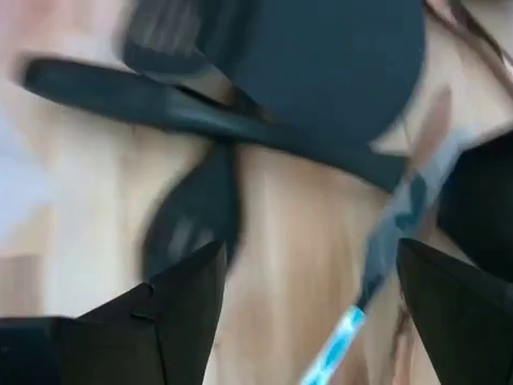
Question: How far must the end effector travel sideways and vertically to aim directly at the long black handle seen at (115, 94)?
Answer: Needs 10.3 cm to the left and 4.3 cm up to point at the long black handle.

Question: Along the approach direction, how far is the long black handle past the fingertips?
Answer: About 9.8 cm.

